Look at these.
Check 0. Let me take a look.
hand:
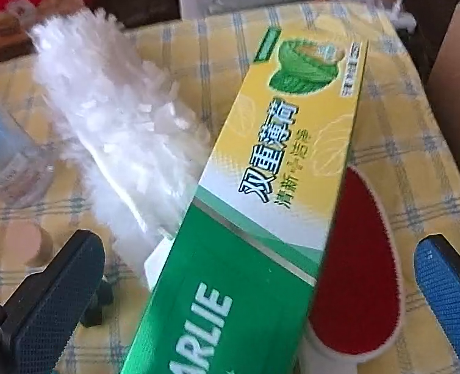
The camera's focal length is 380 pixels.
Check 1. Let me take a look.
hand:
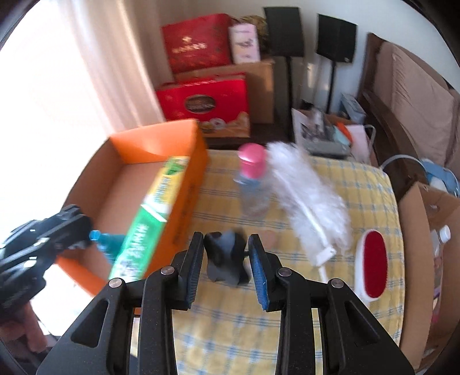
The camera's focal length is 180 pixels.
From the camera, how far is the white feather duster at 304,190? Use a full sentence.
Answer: Relative to the camera, the white feather duster at 304,190 sits at a depth of 21.5 cm.
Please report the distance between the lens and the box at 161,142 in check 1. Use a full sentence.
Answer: From the lens, the box at 161,142 in check 1 is about 32.7 cm away.
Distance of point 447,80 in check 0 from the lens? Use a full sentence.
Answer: Seen from the camera, point 447,80 in check 0 lies at a depth of 23.2 cm.
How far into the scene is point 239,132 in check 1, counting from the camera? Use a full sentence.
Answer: The z-distance from the camera to point 239,132 in check 1 is 64.5 cm.
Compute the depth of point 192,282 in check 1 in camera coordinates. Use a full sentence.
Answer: The camera sees point 192,282 in check 1 at a depth of 7.8 cm.
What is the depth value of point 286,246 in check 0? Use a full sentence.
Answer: Point 286,246 in check 0 lies at roughly 13.3 cm from the camera.
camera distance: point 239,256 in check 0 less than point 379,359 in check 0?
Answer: yep
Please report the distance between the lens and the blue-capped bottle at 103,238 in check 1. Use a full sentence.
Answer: Along the camera's viewing axis, the blue-capped bottle at 103,238 in check 1 is 21.6 cm out.
